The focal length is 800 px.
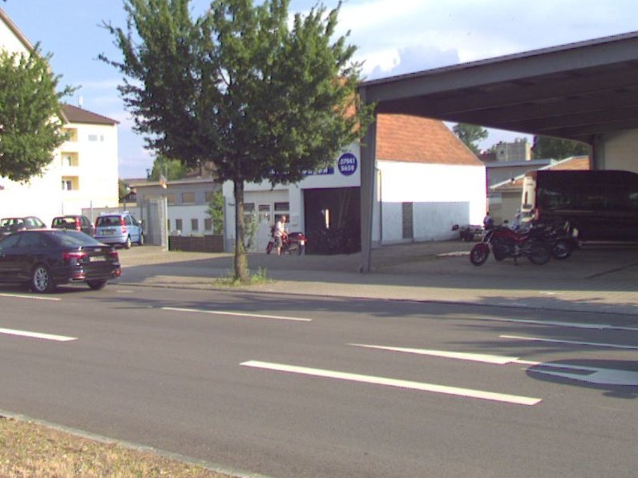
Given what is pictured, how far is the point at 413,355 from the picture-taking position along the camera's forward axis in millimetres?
9042

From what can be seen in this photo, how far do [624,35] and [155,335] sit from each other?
39.1 feet

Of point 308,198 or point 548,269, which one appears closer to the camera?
point 548,269

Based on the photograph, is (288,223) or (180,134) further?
(288,223)

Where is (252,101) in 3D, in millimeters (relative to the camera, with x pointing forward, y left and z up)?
(19577, 1655, 3298)

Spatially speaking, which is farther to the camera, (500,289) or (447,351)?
(500,289)

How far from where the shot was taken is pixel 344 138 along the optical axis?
18.4m

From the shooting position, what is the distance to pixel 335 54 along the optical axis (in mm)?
18795

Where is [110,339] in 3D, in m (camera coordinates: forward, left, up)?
(10.30, 2.75, -1.29)

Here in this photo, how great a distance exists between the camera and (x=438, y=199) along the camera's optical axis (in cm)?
3716

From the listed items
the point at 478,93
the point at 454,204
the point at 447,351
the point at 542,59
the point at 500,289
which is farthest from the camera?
the point at 454,204

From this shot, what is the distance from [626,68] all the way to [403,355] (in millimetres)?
15240

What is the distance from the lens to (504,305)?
1440 centimetres

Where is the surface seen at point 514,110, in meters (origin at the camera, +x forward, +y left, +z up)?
(27.05, -6.25, 4.08)

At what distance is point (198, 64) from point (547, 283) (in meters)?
9.08

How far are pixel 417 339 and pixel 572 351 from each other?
185 cm

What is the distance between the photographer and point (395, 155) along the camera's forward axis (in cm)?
3456

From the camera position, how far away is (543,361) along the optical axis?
8827mm

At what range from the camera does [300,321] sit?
1240cm

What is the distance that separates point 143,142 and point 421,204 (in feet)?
58.9

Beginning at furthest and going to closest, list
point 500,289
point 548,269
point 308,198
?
point 308,198 > point 548,269 > point 500,289

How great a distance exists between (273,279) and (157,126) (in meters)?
4.78

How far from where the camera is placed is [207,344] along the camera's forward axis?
10033 millimetres
